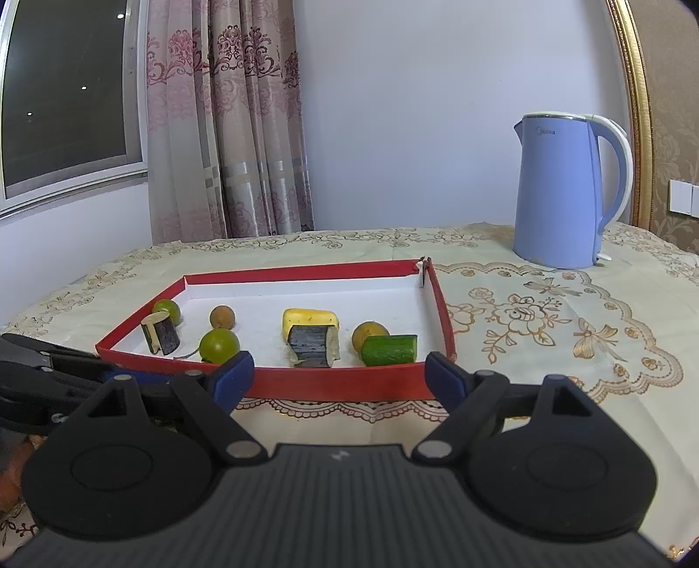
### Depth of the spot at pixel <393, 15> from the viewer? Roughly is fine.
0.92 metres

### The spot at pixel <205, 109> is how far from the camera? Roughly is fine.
0.87 metres

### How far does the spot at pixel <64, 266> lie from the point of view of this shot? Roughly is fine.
0.75 metres

